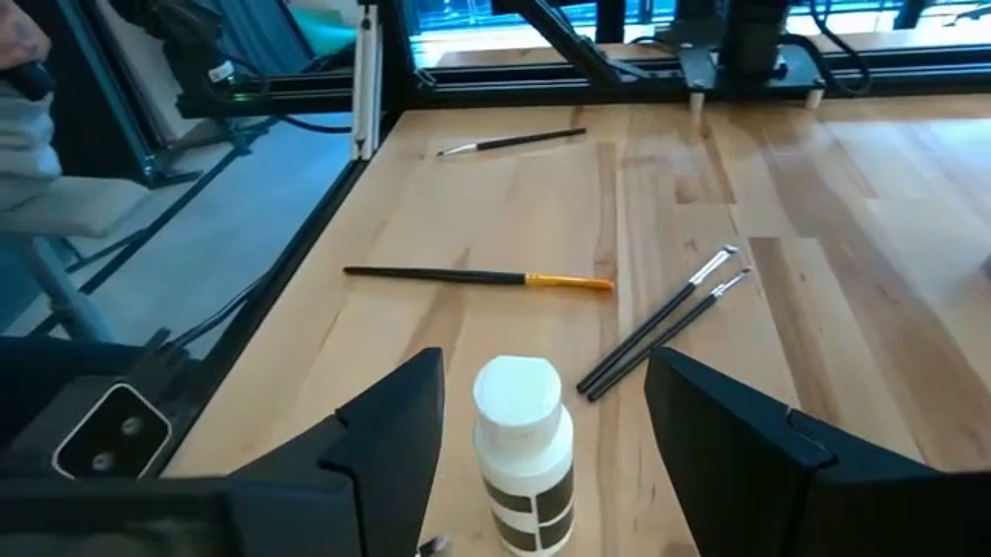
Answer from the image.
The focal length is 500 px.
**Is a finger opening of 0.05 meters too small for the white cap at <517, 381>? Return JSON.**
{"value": false}

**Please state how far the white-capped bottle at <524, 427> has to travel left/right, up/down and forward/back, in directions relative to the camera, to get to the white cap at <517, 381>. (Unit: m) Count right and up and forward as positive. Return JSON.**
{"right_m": -0.002, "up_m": 0.011, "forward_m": 0.009}

